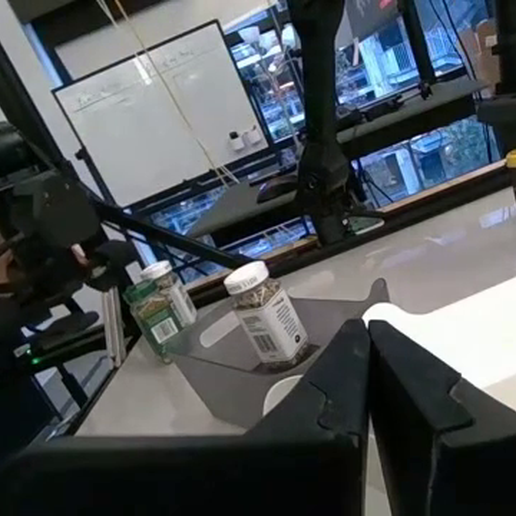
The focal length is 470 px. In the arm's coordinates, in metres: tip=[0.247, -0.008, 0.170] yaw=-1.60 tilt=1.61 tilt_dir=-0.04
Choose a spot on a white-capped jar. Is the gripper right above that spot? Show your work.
White-capped jar: pixel (268, 317)
Going straight down, the gripper lands: below the image
Offset right in the image ≈ -0.090 m
Offset up in the image ≈ 0.238 m
Image right, in the arm's axes = (cos(yaw), sin(yaw)) = (cos(-1.60), sin(-1.60)) = (-0.029, -1.000)
Image up, in the arm's axes = (-sin(yaw), cos(yaw)) = (1.000, -0.029)
Move = offset right × image right + offset up × image up = -0.090 × (-0.029, -1.000) + 0.238 × (1.000, -0.029) = (0.241, 0.083) m
Target = tip + move = (0.247, -0.008) + (0.241, 0.083) = (0.488, 0.075) m
Distance to move = √(0.241² + 0.083²) = 0.255 m
Lined up (within 0.02 m)? 0.255 ≥ 0.02, so no
